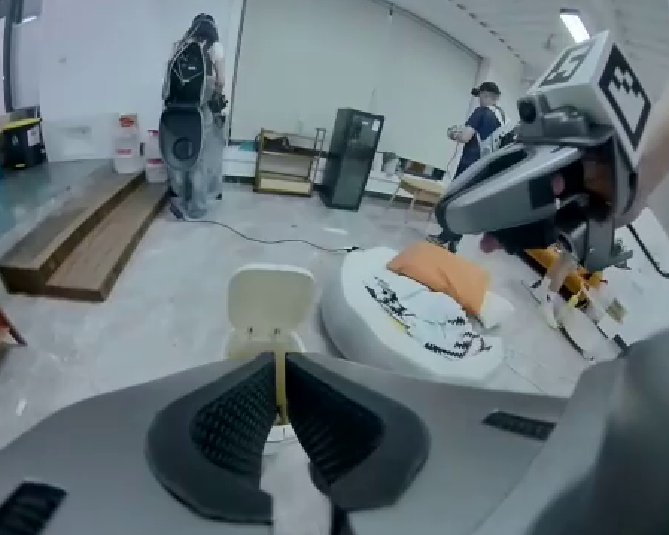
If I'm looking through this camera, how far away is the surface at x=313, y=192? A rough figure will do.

2.71 m

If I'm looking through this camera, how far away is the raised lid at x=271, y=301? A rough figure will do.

0.47 m

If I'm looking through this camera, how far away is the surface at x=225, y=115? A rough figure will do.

1.53 m

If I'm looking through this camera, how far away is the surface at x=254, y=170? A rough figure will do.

2.35 m

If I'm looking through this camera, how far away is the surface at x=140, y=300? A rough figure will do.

0.84 m

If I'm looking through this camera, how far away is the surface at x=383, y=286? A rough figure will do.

1.13 m

